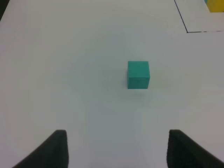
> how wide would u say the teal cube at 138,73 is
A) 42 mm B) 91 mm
A
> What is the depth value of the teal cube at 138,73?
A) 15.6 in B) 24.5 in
A
